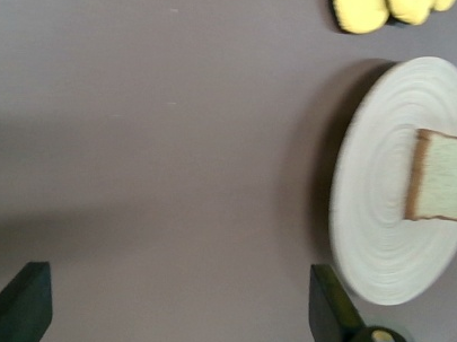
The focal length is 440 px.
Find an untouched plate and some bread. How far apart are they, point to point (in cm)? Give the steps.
Untouched plate: at (390, 255), depth ≈ 53.8 cm
Bread: at (456, 178), depth ≈ 55.0 cm
Difference across the image ≈ 12.8 cm
Depth difference = 55.0 − 53.8 = 1.2 cm
Straight-line distance = √(difference across the image² + depth difference²) = √(12.8² + 1.2²) = 12.9 cm
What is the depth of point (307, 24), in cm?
43.7
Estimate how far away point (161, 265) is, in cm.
37.6
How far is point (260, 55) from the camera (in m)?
0.41
